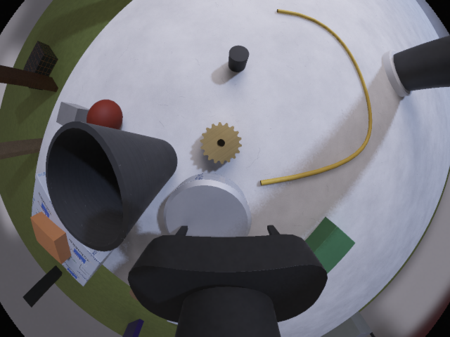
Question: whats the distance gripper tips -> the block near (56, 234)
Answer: 18.7 centimetres.

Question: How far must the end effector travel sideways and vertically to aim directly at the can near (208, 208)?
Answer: 1.7 centimetres to the left and 1.9 centimetres up.

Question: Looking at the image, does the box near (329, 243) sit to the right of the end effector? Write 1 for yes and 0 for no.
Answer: 1

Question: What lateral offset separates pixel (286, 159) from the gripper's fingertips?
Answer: 6.4 centimetres to the right.

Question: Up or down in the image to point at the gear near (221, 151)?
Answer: Up.

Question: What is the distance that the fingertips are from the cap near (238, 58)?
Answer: 15.5 centimetres.

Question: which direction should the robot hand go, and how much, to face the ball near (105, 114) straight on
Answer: 11.6 centimetres to the left and 10.7 centimetres up.

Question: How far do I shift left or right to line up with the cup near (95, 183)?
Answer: 10.1 centimetres to the left.

